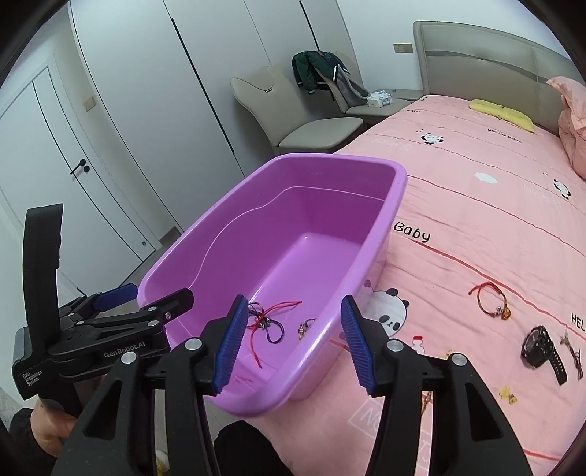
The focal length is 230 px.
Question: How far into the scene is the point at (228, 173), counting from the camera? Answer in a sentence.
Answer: From the viewpoint of this photo, the point at (228, 173) is 1.284 m away.

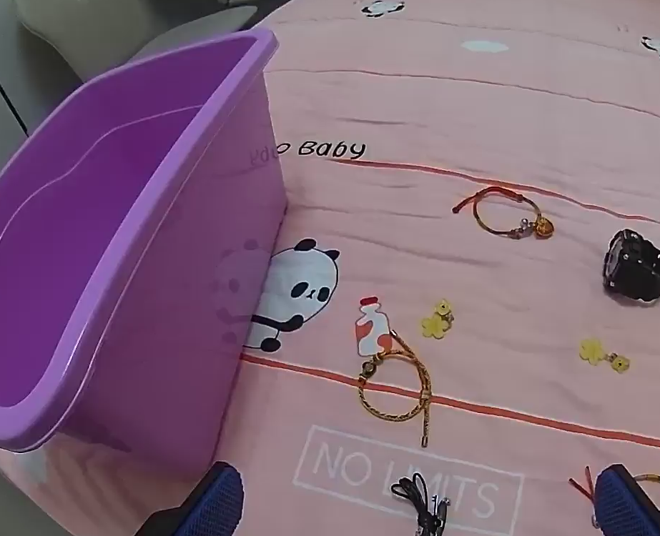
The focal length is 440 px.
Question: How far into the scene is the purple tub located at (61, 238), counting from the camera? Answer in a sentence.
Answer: From the viewpoint of this photo, the purple tub located at (61, 238) is 0.395 m away.

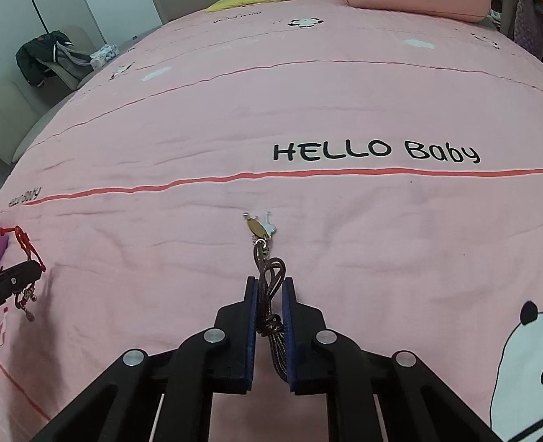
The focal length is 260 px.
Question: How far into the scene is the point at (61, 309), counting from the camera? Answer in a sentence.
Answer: From the viewpoint of this photo, the point at (61, 309) is 0.161 m away.

